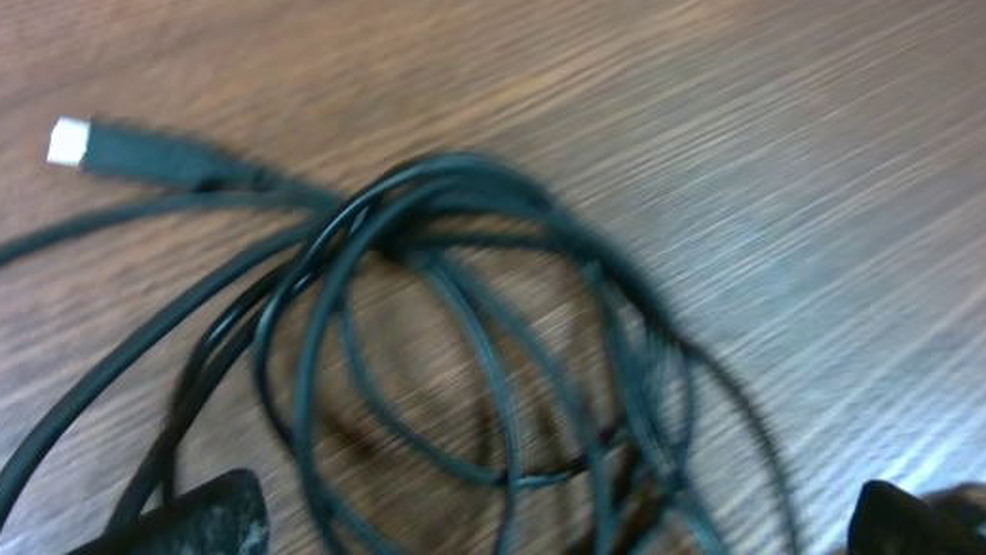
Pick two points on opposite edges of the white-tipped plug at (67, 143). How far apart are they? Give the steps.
True span ≈ 1.0 cm
Opposite edges: (64, 163), (73, 118)
Span in the image = √((73 - 64)² + (163 - 118)²) = 46 px
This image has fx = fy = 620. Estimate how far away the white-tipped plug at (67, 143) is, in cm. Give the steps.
Distance from the camera = focal length × true span / span in the image = 620 × 1.0 / 46 = 13.5 cm
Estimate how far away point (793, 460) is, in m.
0.177
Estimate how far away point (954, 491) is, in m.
0.190
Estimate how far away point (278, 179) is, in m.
0.152
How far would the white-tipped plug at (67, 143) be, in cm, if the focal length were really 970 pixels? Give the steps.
Distance from the camera = focal length × true span / span in the image = 970 × 1.0 / 46 = 21.1 cm
